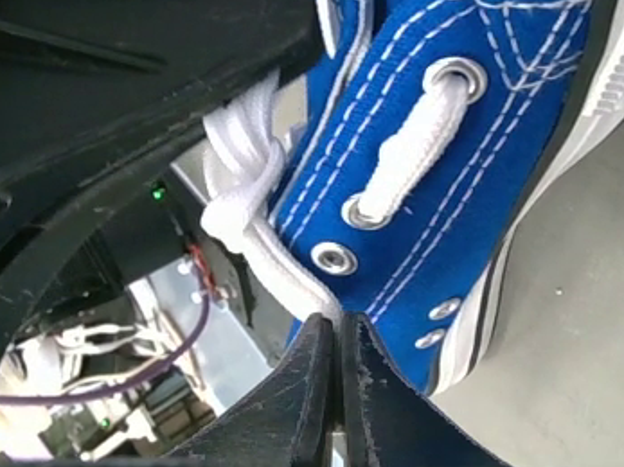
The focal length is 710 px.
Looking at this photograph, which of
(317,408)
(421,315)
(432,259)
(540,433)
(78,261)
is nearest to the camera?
(317,408)

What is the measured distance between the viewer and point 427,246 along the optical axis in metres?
0.139

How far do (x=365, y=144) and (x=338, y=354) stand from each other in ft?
0.119

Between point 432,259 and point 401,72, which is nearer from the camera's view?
point 401,72

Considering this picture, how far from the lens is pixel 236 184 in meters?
0.153

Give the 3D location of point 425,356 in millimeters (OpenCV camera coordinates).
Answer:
(32, 34, 196)

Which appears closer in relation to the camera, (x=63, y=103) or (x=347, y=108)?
(x=347, y=108)

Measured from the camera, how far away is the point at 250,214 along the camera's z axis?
0.148m

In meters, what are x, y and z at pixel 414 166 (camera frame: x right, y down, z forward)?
(0.017, -0.011, 0.118)

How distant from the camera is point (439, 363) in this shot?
0.711ft

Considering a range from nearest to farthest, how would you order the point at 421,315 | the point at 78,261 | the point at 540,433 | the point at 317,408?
the point at 317,408, the point at 421,315, the point at 540,433, the point at 78,261

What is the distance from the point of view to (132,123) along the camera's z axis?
0.494 ft

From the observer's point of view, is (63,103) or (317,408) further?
(63,103)

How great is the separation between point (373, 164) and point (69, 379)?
2.906ft

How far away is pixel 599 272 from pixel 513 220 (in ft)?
0.126

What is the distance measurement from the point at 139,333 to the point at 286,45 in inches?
32.48

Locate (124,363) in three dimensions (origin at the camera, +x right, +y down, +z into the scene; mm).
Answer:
(-252, 177, 973)

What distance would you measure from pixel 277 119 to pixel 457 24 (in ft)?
0.682

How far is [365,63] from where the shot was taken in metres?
0.112

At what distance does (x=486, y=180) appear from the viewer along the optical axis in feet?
0.411

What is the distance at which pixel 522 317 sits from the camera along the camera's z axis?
0.213 meters

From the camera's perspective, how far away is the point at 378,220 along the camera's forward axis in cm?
13.4

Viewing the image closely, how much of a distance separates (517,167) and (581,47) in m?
0.027
